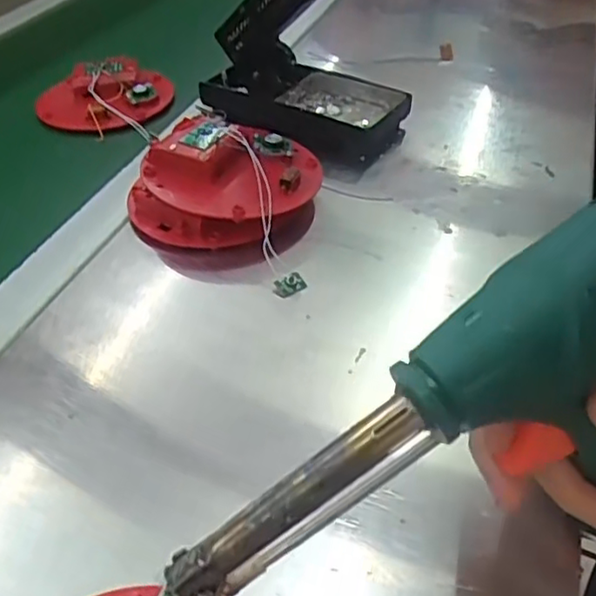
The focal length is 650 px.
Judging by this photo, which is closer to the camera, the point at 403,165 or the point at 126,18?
the point at 403,165

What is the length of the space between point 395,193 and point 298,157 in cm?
10.3

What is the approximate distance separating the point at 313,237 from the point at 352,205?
38 millimetres

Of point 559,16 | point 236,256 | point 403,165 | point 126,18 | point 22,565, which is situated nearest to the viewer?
point 22,565

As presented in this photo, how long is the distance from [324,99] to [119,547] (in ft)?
1.361

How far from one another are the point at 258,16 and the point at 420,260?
10.23 inches

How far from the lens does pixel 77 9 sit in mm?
1108

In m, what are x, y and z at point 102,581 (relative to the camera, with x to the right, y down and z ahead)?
(-0.078, 0.113, 0.258)

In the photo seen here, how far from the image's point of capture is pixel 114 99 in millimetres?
592

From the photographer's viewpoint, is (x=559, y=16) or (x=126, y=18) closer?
(x=559, y=16)

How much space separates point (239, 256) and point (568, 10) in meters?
0.732

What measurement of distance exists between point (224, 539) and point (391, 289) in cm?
28.8

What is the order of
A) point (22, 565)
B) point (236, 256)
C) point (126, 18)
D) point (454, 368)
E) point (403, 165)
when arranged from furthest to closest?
point (126, 18), point (403, 165), point (236, 256), point (22, 565), point (454, 368)

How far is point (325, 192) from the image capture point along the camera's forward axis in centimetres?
42.6

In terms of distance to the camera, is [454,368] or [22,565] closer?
[454,368]

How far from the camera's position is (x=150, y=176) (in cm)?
43.8

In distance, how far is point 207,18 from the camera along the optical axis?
1043 millimetres

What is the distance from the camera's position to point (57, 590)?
10.03 inches

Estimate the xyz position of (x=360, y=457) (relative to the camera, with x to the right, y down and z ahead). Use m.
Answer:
(0.017, 0.044, 0.181)

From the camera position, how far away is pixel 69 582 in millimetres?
257

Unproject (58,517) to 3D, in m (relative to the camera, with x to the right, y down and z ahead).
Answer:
(-0.102, 0.093, 0.275)

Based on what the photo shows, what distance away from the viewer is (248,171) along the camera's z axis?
1.354 ft

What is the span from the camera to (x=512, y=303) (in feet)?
0.595
